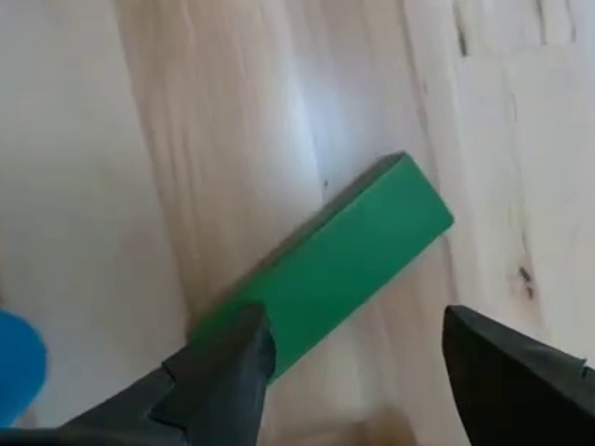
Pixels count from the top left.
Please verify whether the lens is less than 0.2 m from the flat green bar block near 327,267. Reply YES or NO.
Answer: YES
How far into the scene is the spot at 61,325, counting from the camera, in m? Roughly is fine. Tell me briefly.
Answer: I'd say 0.13 m.
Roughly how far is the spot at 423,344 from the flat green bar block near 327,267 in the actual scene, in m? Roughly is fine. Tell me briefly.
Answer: Around 0.04 m.
